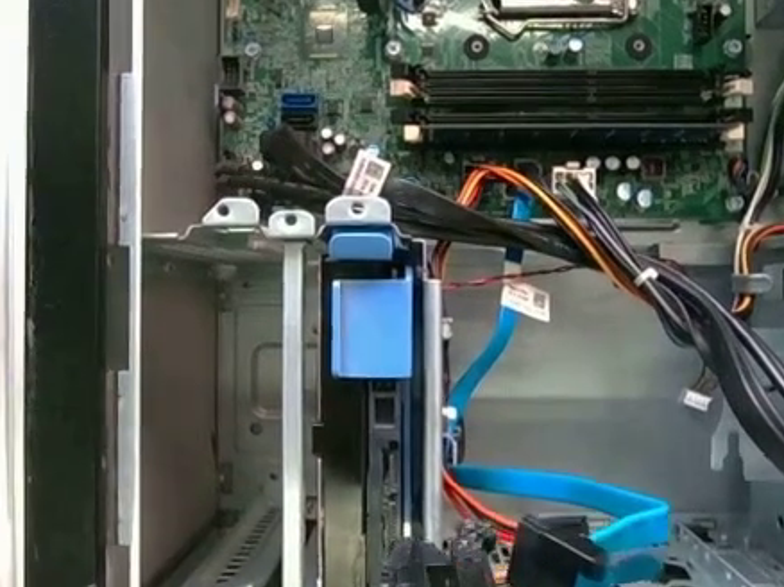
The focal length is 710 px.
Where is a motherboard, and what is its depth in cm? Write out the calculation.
Location: (450, 13)
Edge pixels: (224, 37), (747, 37)
Apparent size = 747 − 224 = 523 px
Physical size ≈ 24.3 cm
Depth = focal length × physical size ÷ apparent size = 710 × 24.3 ÷ 523 = 33.0 cm
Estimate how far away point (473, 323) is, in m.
0.34
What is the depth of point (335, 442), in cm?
19.4
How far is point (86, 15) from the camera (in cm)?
17.4
